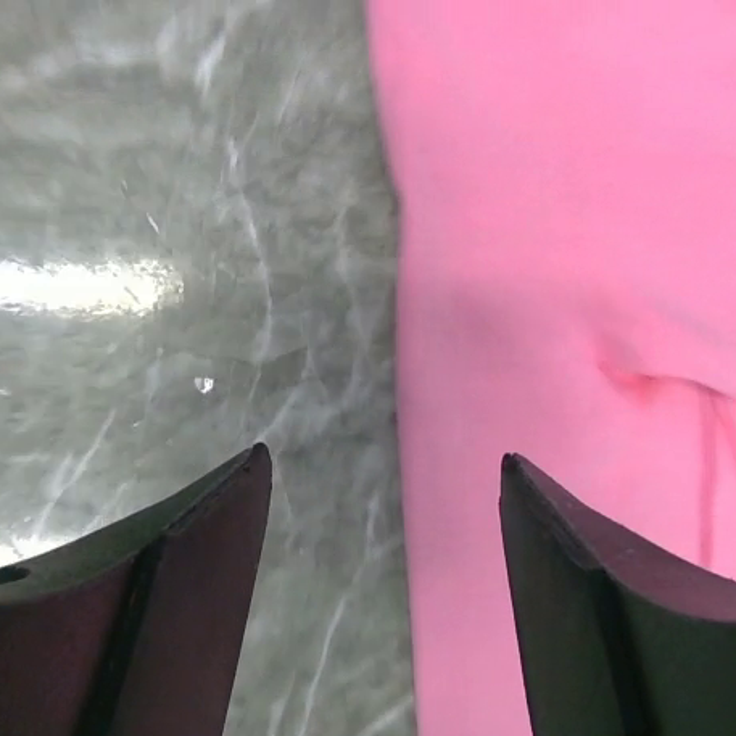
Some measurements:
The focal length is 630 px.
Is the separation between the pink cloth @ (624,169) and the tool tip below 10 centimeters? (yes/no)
no
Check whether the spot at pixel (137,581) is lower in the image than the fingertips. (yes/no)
yes
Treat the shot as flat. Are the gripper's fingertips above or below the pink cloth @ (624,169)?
below
